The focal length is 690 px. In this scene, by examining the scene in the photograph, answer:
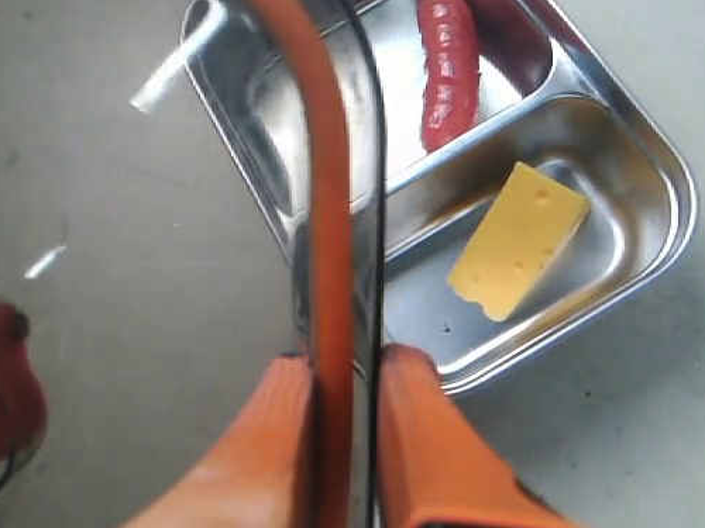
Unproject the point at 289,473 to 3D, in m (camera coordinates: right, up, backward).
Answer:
(-0.007, -0.024, -0.081)

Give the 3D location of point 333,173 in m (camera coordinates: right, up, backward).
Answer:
(-0.003, 0.014, -0.106)

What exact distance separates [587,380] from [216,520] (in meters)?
0.264

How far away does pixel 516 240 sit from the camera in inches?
11.80

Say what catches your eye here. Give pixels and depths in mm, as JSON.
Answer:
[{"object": "red sausage", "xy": [447, 62], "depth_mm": 336}, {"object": "yellow cheese", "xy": [519, 241], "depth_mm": 299}]

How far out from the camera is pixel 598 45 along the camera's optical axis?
0.345 meters

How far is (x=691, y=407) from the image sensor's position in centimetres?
29.8

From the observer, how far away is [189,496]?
7.6 centimetres

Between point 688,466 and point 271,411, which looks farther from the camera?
point 688,466

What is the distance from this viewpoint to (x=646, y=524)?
0.291 metres

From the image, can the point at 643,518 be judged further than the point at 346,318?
Yes

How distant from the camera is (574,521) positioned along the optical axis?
295 millimetres

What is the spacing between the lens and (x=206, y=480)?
79 millimetres

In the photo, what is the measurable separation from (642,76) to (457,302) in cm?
14.4

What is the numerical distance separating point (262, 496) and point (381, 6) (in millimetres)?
336

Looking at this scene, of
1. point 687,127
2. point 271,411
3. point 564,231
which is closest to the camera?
point 271,411

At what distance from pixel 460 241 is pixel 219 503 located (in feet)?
0.879

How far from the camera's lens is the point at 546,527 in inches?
2.79
